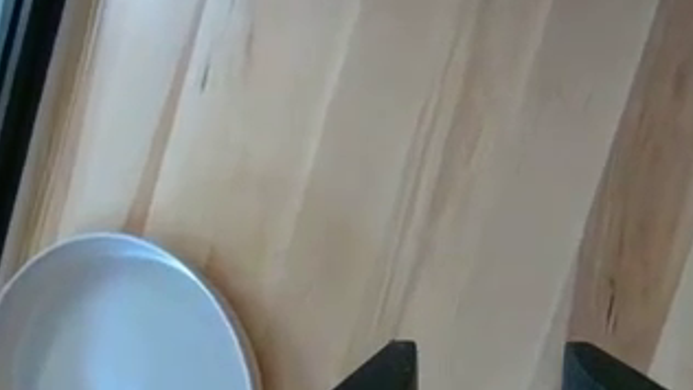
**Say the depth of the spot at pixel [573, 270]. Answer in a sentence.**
The spot at pixel [573, 270] sits about 11.5 inches away.

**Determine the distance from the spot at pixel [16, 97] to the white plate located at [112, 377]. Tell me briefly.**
Best guess: 6.6 inches.

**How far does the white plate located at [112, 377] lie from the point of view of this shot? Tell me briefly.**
Depth: 15.7 inches.

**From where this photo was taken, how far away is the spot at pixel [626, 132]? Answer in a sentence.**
That's 11.4 inches.

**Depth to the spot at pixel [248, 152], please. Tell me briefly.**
Approximately 14.6 inches.

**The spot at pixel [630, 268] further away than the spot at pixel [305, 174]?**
No.

